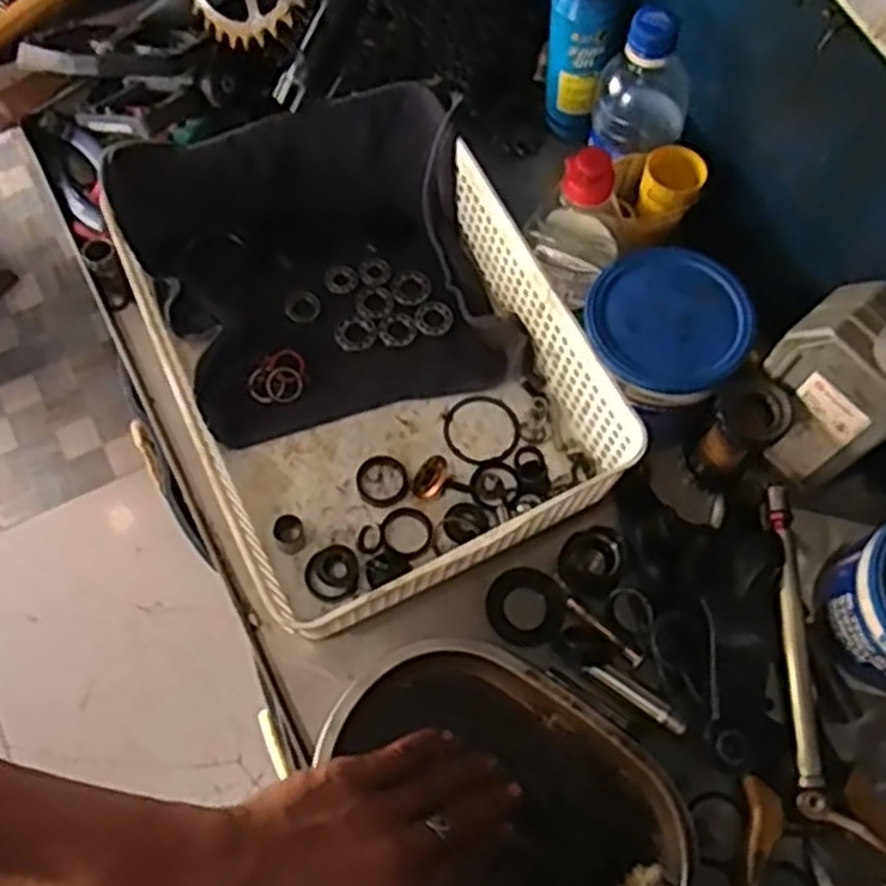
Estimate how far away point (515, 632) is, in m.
0.556
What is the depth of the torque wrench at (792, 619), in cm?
54.2
